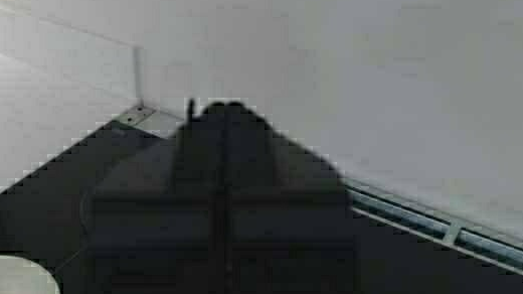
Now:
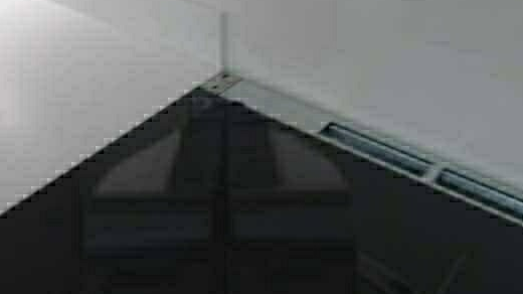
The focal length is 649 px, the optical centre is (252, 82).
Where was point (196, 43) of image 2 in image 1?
[110, 77]
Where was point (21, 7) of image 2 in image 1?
out of view
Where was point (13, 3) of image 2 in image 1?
out of view
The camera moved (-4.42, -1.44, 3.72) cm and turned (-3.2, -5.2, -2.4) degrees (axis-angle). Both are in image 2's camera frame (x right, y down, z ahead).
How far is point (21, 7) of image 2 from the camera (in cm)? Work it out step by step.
In image 1: out of view, so can't triangulate
Estimated depth: about 123.2 cm
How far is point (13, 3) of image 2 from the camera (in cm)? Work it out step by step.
In image 1: out of view, so can't triangulate
Estimated depth: about 125.1 cm
